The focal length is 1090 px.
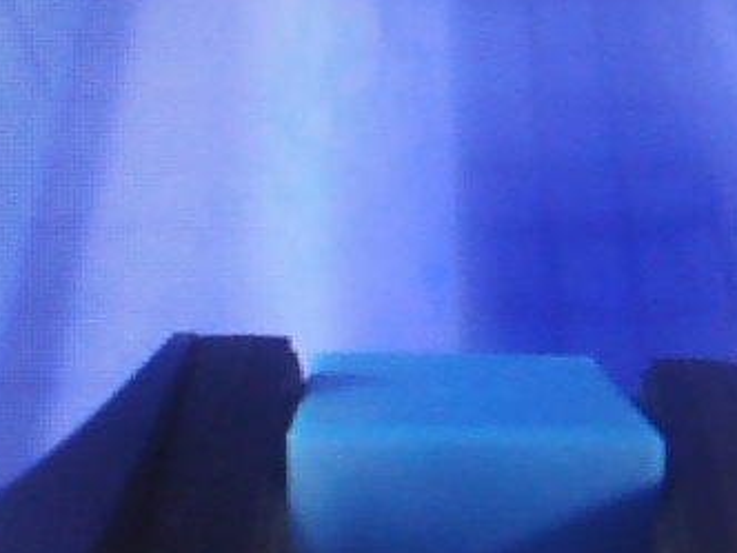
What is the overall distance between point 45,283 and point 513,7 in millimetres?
216

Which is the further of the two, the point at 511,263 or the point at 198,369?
the point at 511,263

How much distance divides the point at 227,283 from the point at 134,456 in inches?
11.84

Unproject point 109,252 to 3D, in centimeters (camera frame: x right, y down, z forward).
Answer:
(-9.1, -0.9, 39.5)

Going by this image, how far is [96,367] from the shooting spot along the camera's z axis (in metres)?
0.373

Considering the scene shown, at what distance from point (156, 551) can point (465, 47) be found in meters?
0.381

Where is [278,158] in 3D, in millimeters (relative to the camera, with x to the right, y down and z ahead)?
(-34, -44, 416)

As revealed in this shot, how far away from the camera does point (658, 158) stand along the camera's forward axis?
415 mm

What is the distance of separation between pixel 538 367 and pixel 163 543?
5.1 centimetres

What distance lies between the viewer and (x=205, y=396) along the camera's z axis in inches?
3.98

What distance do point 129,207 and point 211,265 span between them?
3.9cm

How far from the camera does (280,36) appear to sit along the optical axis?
0.445m

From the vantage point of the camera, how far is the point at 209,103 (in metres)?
0.428

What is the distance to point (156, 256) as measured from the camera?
39.5 centimetres

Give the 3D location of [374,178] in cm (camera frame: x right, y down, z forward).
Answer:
(0.2, -3.6, 41.1)

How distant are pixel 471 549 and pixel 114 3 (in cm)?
39.4

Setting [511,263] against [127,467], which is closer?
[127,467]

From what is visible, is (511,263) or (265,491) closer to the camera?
(265,491)

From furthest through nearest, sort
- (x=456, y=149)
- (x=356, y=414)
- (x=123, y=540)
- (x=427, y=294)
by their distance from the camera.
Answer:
(x=456, y=149)
(x=427, y=294)
(x=356, y=414)
(x=123, y=540)

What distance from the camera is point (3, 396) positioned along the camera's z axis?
1.210 ft

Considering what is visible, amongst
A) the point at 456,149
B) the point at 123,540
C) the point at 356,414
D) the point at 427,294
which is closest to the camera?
the point at 123,540

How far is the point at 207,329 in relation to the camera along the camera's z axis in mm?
380

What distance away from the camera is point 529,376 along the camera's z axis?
0.384 ft
